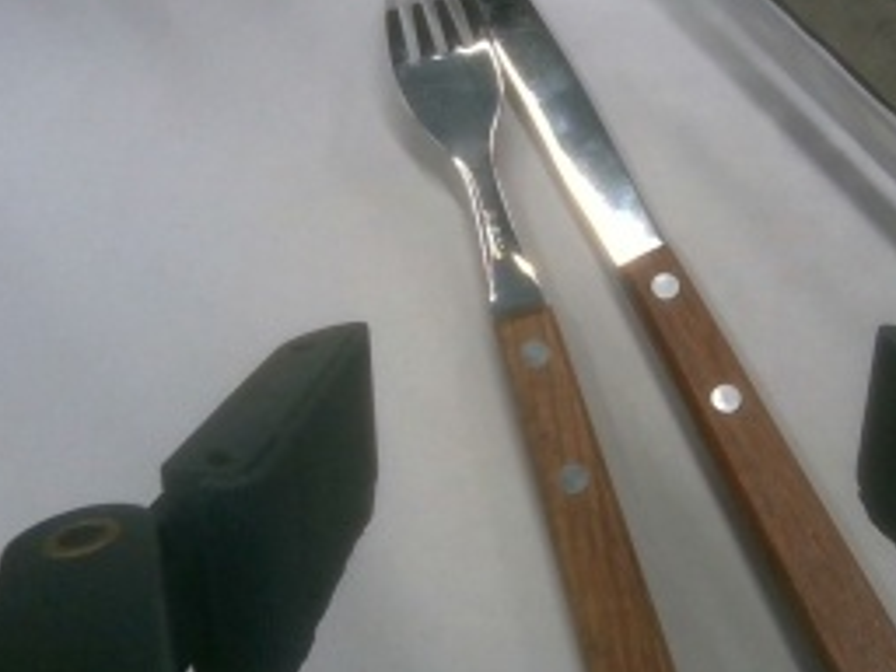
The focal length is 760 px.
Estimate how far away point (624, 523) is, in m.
0.148
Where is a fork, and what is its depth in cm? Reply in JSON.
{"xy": [449, 78], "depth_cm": 17.8}
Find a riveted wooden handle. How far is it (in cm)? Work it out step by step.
Location: (820, 575)
Edge pixels: (737, 497), (796, 466)
Size in the image = √((796 − 737)² + (497 − 466)²) = 67 px
Actual size ≈ 1.3 cm
Distance from the camera = focal length × actual size ÷ size in the image = 760 × 1.3 ÷ 67 = 14.7 cm
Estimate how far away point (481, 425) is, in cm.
16.4
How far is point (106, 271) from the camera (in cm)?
18.0
